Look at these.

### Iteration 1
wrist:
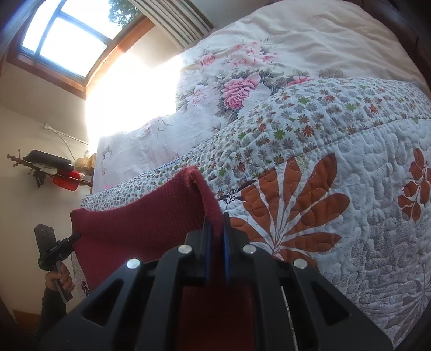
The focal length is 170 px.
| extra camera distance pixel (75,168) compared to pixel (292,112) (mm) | 1567 |
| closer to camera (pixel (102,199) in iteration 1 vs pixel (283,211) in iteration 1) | pixel (283,211) in iteration 1 |
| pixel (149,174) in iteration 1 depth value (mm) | 409 |

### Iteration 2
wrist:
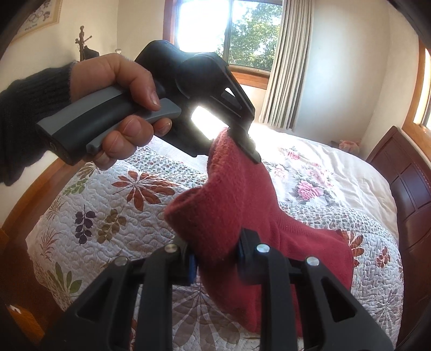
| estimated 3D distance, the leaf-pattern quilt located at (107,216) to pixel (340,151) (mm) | 1257 |
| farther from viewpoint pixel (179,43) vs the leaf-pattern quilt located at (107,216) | pixel (179,43) |
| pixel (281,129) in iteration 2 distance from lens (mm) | 1557 |
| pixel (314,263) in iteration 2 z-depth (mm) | 60 |
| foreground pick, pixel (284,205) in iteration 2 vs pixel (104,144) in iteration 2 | pixel (104,144) in iteration 2 |
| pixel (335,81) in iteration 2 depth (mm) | 1090 |
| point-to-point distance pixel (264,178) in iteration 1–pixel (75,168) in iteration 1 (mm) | 2597 |
